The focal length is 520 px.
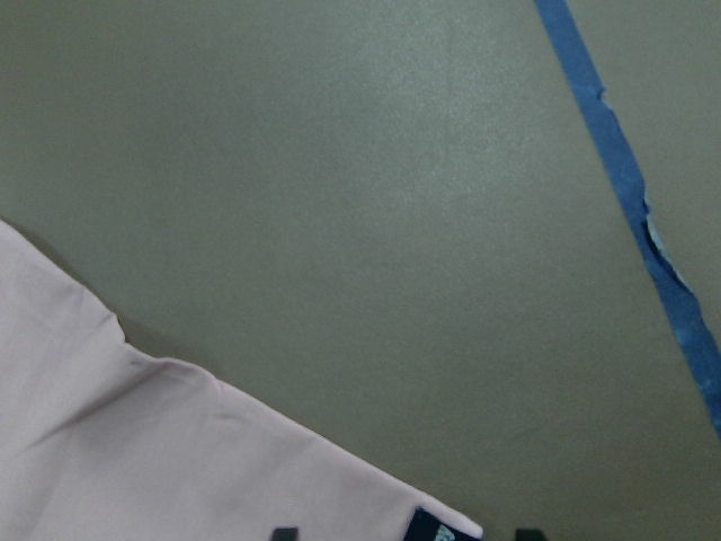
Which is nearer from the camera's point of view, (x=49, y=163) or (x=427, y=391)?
(x=427, y=391)

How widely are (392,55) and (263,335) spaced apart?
111mm

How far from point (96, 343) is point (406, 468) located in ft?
0.382

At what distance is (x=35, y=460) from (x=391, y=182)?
157mm

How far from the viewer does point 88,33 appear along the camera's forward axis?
213mm

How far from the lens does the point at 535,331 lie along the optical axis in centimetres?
16.5

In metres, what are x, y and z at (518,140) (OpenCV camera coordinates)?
(0.054, -0.044, 0.178)

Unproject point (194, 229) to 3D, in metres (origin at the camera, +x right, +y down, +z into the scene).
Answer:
(-0.061, -0.014, 0.189)

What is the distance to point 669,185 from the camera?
0.168 meters

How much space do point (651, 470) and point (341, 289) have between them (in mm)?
108

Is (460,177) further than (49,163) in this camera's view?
No

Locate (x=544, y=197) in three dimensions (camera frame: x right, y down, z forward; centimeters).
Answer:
(6.1, -2.4, 17.3)

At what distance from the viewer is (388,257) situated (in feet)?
0.579

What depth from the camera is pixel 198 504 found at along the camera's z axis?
0.169m

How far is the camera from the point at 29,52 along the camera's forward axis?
215mm

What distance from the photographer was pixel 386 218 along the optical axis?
0.588 feet

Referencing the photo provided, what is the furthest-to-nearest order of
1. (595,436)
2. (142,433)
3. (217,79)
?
(217,79) > (142,433) > (595,436)

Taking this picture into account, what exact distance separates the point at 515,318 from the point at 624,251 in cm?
4.1

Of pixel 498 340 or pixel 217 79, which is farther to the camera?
pixel 217 79

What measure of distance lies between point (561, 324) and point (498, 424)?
0.122 feet

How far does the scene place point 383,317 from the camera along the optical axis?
0.567ft

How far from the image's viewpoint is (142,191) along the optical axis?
0.195 m

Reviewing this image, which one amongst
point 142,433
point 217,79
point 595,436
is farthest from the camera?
point 217,79
